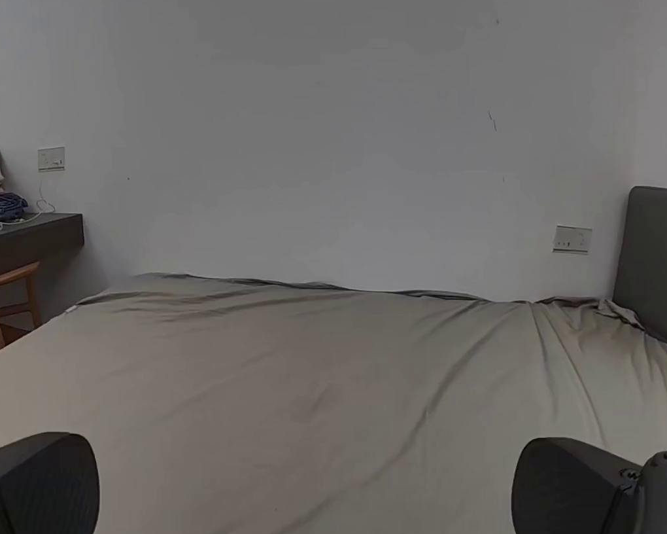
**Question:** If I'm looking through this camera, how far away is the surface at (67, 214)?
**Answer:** 1.30 m

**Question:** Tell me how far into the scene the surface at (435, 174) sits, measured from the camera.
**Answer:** 1.25 m

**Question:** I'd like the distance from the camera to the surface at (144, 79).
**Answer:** 1.20 m

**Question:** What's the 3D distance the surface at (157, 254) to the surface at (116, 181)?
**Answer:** 0.35 m

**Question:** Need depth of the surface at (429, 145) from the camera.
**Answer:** 1.22 m

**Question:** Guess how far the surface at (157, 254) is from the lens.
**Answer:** 1.38 m

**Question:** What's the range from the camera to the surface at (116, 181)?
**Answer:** 1.31 m

